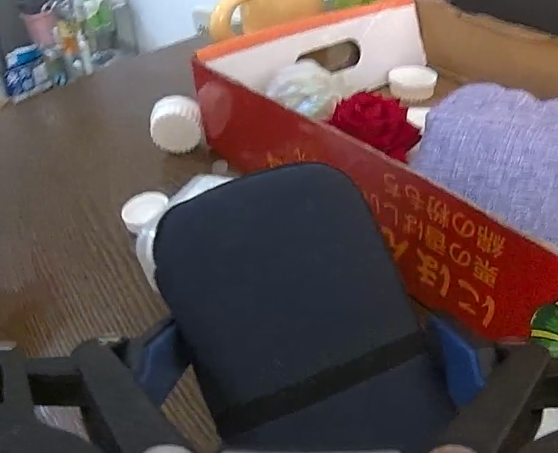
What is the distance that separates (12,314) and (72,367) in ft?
0.64

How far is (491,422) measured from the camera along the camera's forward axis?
0.207 ft

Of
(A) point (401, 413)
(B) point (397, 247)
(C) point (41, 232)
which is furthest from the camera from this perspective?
(C) point (41, 232)

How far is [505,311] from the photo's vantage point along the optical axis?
0.17 meters

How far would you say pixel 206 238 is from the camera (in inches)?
4.74

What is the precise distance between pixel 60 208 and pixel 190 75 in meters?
0.23

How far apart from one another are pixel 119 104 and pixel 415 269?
0.35 meters

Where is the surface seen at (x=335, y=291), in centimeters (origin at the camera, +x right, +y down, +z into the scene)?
(1.3, 1.6, 11.7)

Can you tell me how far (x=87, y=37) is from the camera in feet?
5.55

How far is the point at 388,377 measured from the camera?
11.3 centimetres

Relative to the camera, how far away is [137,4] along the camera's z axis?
170.5cm

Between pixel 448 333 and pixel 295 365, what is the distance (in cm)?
3.7

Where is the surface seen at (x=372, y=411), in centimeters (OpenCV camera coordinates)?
(2.2, 4.5, 11.0)

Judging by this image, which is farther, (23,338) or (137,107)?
(137,107)

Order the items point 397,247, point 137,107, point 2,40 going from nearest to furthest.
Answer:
point 397,247 → point 137,107 → point 2,40

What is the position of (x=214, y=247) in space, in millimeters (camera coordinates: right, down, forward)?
(-16, 5, 120)

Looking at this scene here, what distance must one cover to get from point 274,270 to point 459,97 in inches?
8.35

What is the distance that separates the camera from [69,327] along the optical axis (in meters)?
0.23

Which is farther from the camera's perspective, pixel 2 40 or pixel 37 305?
pixel 2 40

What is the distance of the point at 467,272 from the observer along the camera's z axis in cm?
17.8

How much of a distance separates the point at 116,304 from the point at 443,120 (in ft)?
0.67

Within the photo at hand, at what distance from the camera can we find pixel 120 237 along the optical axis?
28.5 cm

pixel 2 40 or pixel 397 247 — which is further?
pixel 2 40
